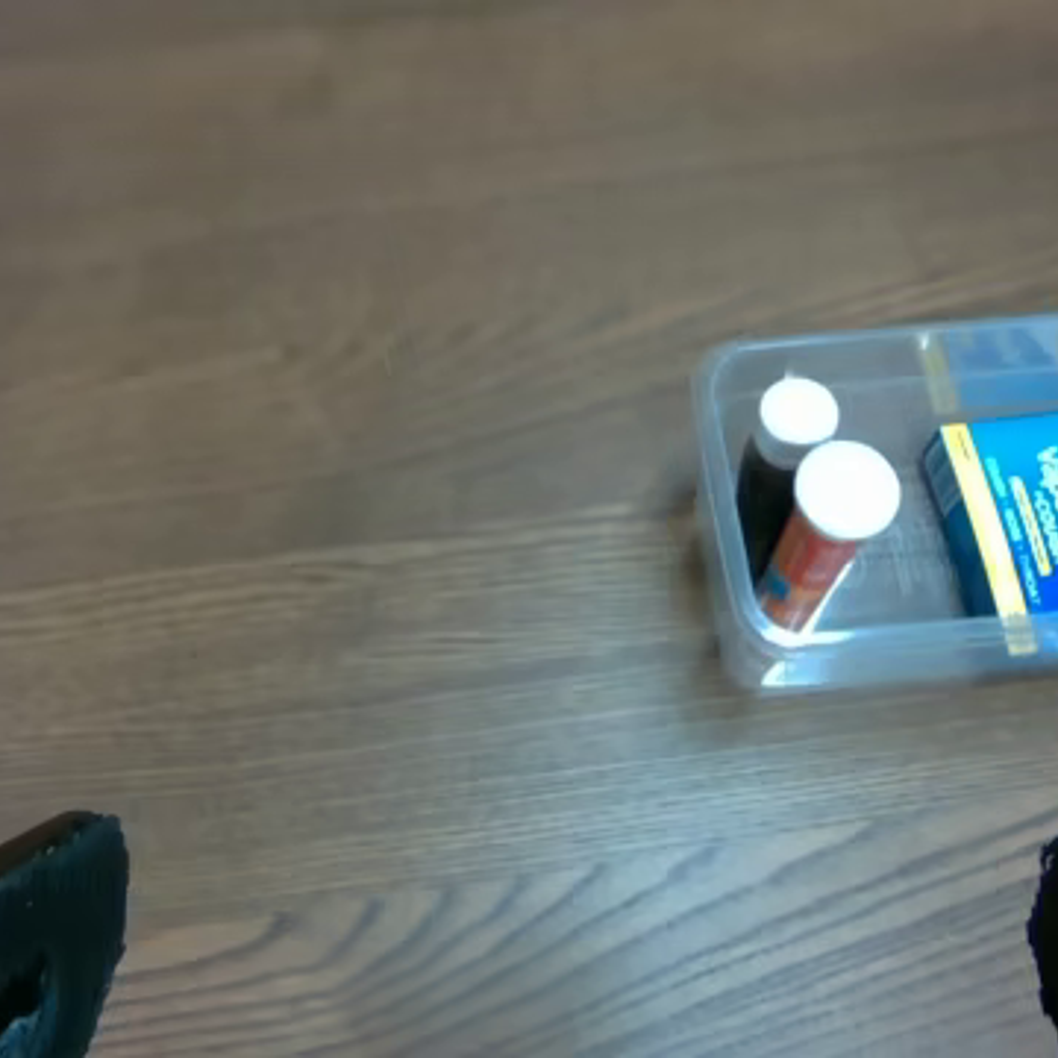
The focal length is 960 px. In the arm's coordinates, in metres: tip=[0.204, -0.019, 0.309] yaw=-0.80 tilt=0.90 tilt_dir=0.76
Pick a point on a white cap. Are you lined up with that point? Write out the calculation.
White cap: pixel (844, 480)
Where the gripper would land if lowered vertically: (558, 956)
Offset right in the image ≈ 0.093 m
Offset up in the image ≈ 0.143 m
Image right, in the arm's axes = (cos(yaw), sin(yaw)) = (cos(-0.80), sin(-0.80)) = (0.697, -0.717)
Image up, in the arm's axes = (-sin(yaw), cos(yaw)) = (0.717, 0.697)
Move = offset right × image right + offset up × image up = 0.093 × (0.697, -0.717) + 0.143 × (0.717, 0.697) = (0.167, 0.033) m
Goal = tip + move = (0.204, -0.019) + (0.167, 0.033) = (0.371, 0.014) m
Distance to move = √(0.167² + 0.033²) = 0.170 m
Lined up (within 0.02 m)? 0.170 ≥ 0.02, so no
